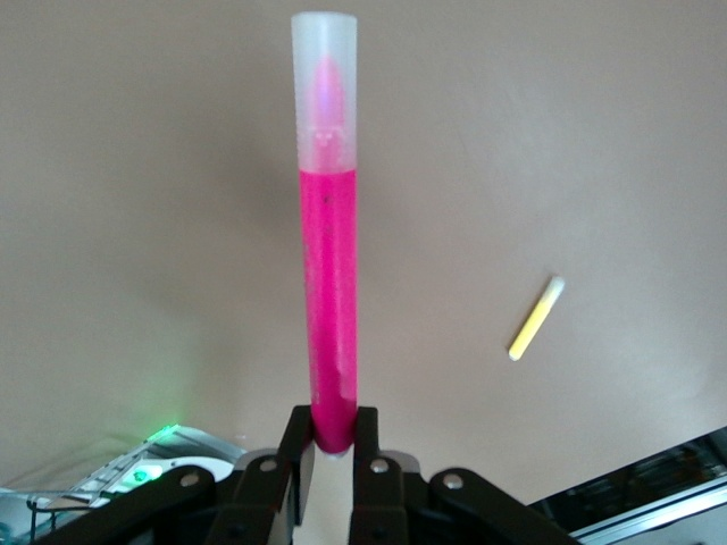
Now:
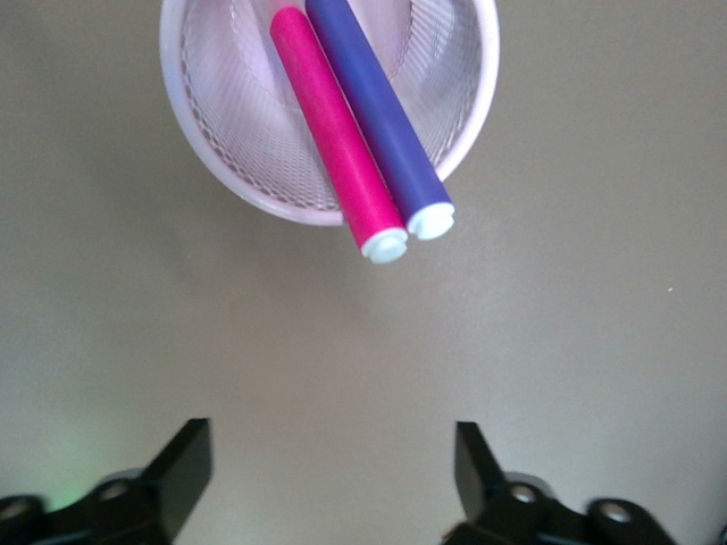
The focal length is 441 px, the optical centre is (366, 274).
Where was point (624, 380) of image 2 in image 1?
[609, 76]
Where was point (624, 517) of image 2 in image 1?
on the gripper
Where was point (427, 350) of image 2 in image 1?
[360, 89]
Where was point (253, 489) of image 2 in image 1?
[283, 317]
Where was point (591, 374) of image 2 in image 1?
[563, 76]
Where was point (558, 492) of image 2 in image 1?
[607, 263]
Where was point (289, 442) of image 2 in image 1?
[284, 248]
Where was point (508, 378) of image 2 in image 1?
[467, 107]
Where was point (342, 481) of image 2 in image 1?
[362, 291]
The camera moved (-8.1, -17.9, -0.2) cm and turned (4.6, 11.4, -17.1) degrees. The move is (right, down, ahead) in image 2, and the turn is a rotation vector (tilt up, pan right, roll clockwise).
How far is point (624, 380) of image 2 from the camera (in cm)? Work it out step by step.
Same point in image 1: (609, 76)
Lens distortion: small
Corrected for the turn = (609, 76) rotated by (-4.6, -11.4, 17.1) degrees = (537, 190)
Shift in y = 190 - 380 = -190 px
Pixels from centre = 190 - 274 = -84 px
Depth = (focal length * move down - pixels from centre * move ahead) / shift = (441 * (-17.9) - (-84) * (-0.2)) / (-190) = (-7893.9 - 16.8) / (-190) = -7910.7 / (-190) = 41.6 cm
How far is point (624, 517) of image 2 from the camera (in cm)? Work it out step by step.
Same point in image 1: it moves with the camera, so can't triangulate
Estimated depth ≈ 9.5 cm
